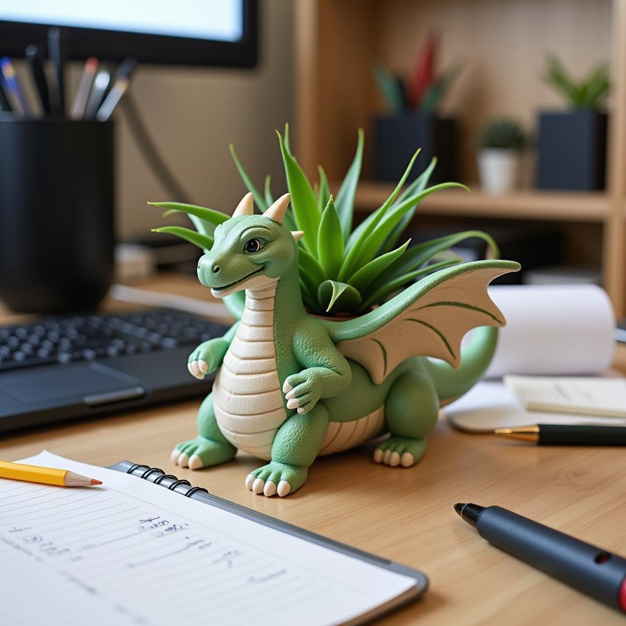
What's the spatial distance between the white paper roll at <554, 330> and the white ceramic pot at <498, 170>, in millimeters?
466 millimeters

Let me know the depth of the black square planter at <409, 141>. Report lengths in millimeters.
1336 millimeters

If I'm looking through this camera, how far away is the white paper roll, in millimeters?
864 millimeters

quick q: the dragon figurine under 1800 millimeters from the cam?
yep

